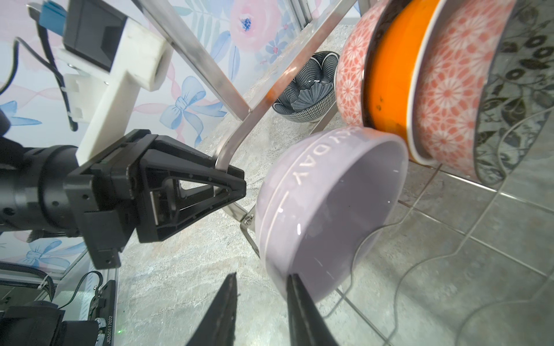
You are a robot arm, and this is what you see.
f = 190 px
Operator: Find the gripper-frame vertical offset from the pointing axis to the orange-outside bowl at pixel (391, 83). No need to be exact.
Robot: It's 8 centimeters up.
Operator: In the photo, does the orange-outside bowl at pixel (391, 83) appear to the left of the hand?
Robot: no
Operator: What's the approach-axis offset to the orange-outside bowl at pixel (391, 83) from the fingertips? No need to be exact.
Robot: About 7 centimeters, forward only.
